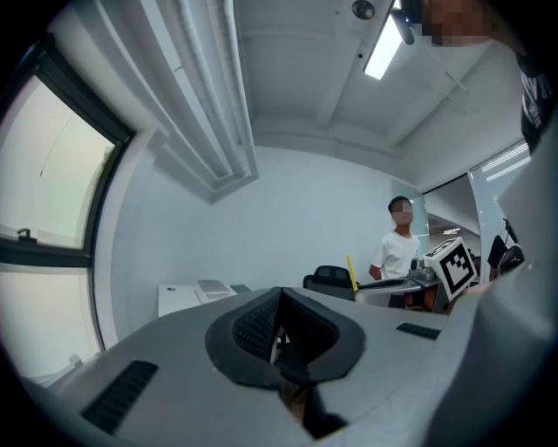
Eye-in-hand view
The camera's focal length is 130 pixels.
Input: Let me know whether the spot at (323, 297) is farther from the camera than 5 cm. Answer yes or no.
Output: Yes.
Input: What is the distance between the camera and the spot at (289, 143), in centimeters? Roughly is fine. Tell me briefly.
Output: The depth of the spot at (289, 143) is 188 cm.
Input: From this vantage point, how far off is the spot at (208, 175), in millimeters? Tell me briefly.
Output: From the viewpoint of this photo, the spot at (208, 175) is 1348 mm away.
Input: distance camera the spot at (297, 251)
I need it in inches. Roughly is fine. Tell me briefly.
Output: The depth of the spot at (297, 251) is 56 in.
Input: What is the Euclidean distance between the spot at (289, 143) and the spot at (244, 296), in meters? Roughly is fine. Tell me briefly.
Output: Going straight from the spot at (289, 143) to the spot at (244, 296) covers 2.23 m.
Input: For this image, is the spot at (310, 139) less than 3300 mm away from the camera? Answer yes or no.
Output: Yes.
